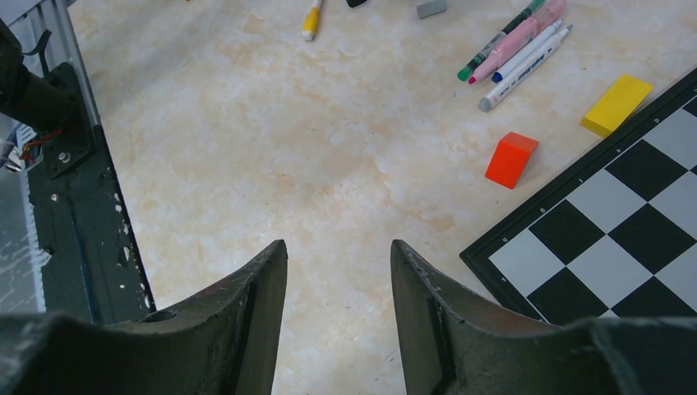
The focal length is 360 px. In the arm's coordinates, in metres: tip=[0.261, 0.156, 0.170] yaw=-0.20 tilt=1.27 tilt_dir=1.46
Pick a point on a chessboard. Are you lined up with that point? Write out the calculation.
Chessboard: pixel (588, 254)
Spot straight below the gripper: (393, 296)
Gap right in the image ≈ 0.141 m
Gap up in the image ≈ 0.019 m
Image right, in the arm's axes = (cos(yaw), sin(yaw)) = (cos(-0.20), sin(-0.20)) = (0.980, -0.199)
Image up, in the arm's axes = (-sin(yaw), cos(yaw)) = (0.199, 0.980)
Move = gap right × image right + gap up × image up = 0.141 × (0.980, -0.199) + 0.019 × (0.199, 0.980) = (0.142, -0.009) m
New position = tip + move = (0.261, 0.156) + (0.142, -0.009) = (0.403, 0.147) m
Distance to move = √(0.142² + (-0.009)²) = 0.142 m
Lined up (within 0.02 m)? 0.142 ≥ 0.02, so no
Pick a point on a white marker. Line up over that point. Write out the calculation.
White marker: pixel (547, 48)
Spot straight below the gripper: (393, 296)
Gap right in the image ≈ 0.152 m
Gap up in the image ≈ 0.206 m
Image right, in the arm's axes = (cos(yaw), sin(yaw)) = (cos(-0.20), sin(-0.20)) = (0.980, -0.199)
Image up, in the arm's axes = (-sin(yaw), cos(yaw)) = (0.199, 0.980)
Move = gap right × image right + gap up × image up = 0.152 × (0.980, -0.199) + 0.206 × (0.199, 0.980) = (0.190, 0.172) m
New position = tip + move = (0.261, 0.156) + (0.190, 0.172) = (0.451, 0.328) m
Distance to move = √(0.190² + 0.172²) = 0.256 m
Lined up before moving (within 0.02 m)? 0.256 ≥ 0.02, so no
